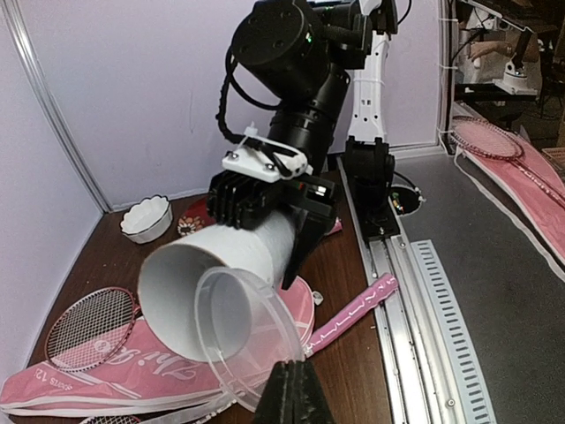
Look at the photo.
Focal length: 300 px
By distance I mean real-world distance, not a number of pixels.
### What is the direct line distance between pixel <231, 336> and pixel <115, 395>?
387 mm

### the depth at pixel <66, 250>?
650 mm

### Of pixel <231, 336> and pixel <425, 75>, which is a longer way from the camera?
Pixel <425, 75>

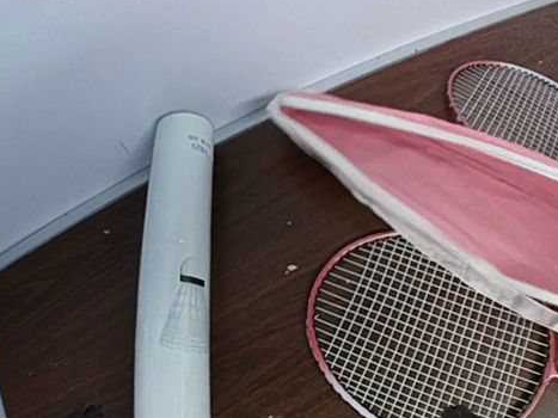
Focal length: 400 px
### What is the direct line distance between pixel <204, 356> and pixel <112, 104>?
266 mm

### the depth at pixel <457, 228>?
366 mm

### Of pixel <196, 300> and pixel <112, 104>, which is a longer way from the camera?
Pixel <112, 104>

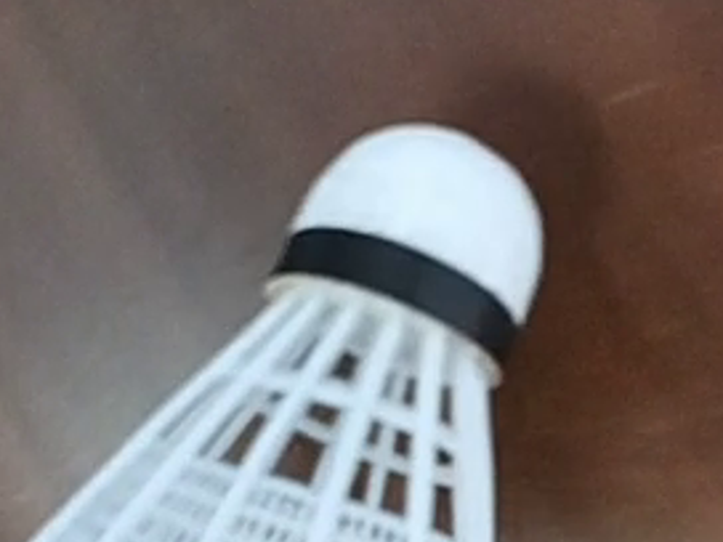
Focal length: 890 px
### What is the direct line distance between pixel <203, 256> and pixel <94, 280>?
19 mm

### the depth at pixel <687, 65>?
128 mm

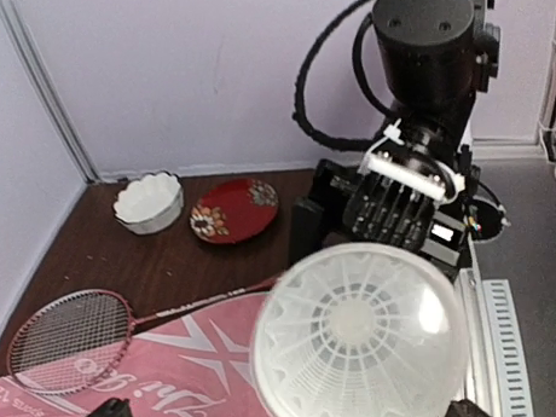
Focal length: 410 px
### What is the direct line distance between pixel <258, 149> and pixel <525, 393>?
652 mm

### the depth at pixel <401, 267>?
117 mm

